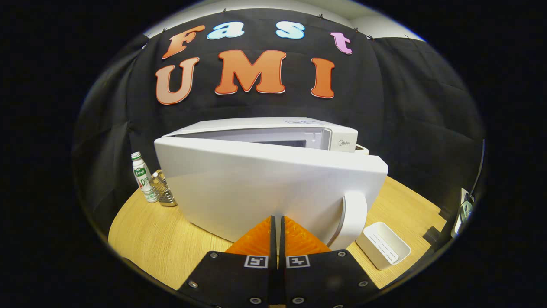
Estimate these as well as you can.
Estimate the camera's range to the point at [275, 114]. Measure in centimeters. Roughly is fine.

71 centimeters

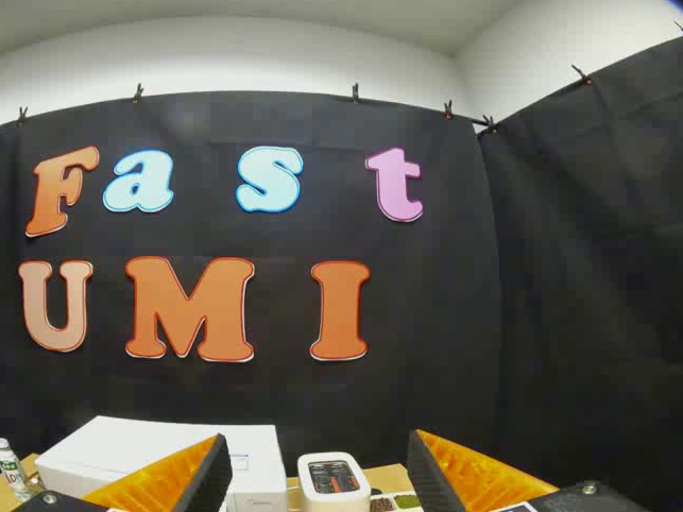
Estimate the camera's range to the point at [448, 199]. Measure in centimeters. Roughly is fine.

108 centimeters

